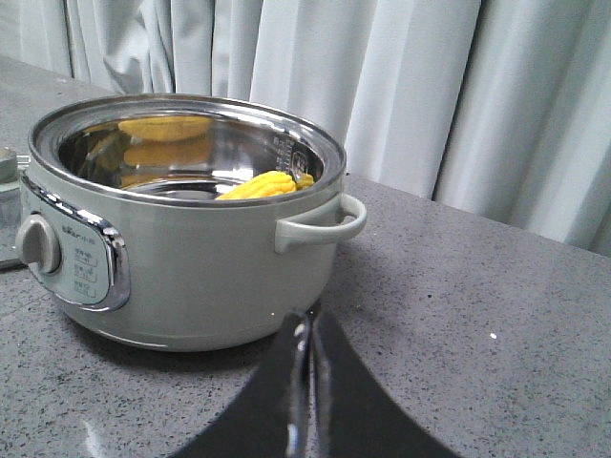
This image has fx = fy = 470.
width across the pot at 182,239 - 22.5 centimeters
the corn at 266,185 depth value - 41.3 centimeters
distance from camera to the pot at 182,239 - 28.5 centimeters
